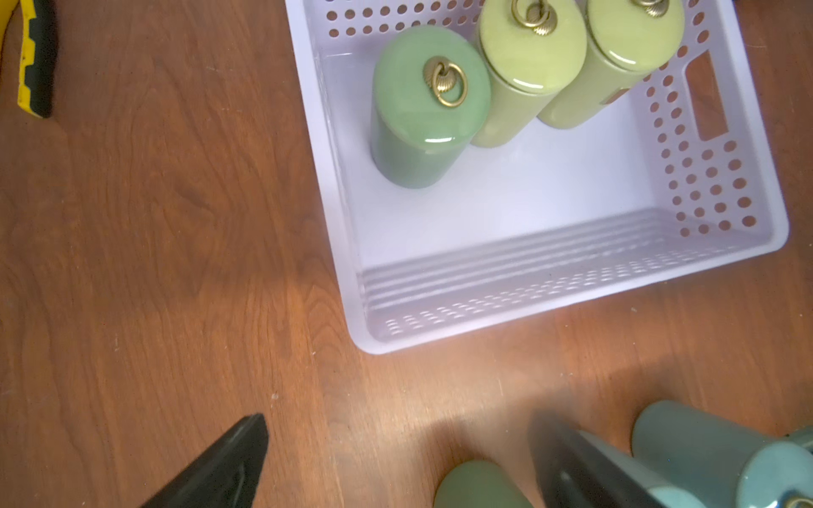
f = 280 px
**What depth direction, closer to the camera or farther from it, takes the yellow-green tea canister @ (532,34) to the basket @ (557,219)?**
farther

**Which way should the gripper move sideways to get away from the yellow-green tea canister @ (532,34), left or right?**
left

**Compared to the yellow-green tea canister @ (532,34), which way vertically is the basket @ (557,219) in the image, down or up?**
down

**To bring the basket @ (557,219) into line with the stationary gripper, toward which side of the picture should it be moved?**
left

